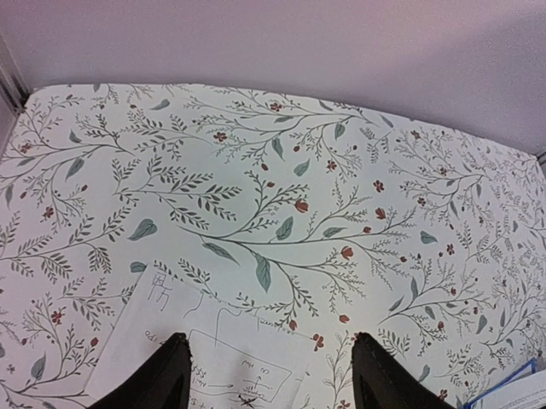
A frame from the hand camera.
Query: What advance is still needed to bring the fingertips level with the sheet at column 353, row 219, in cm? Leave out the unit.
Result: 23.5
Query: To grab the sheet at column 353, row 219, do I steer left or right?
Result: right
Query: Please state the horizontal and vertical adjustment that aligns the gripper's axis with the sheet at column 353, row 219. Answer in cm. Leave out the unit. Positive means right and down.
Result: 9.8, 7.5
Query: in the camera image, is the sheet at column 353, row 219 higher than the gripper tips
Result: yes
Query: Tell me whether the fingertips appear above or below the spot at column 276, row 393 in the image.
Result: above
